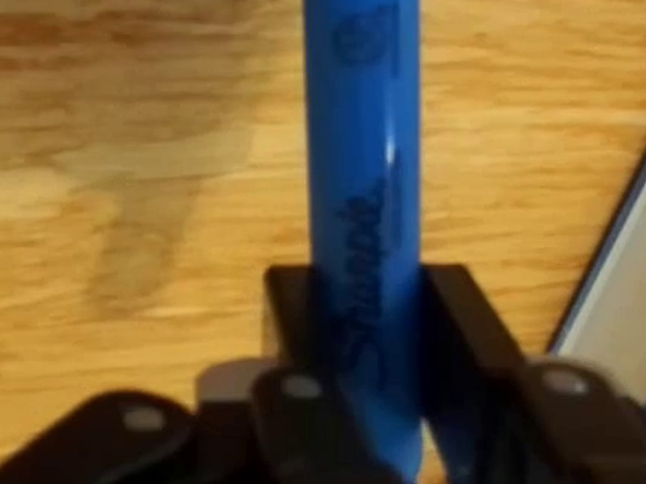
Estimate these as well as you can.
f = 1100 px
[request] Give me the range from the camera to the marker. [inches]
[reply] 6.2 inches
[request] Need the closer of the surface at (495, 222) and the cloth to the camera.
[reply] not in frame
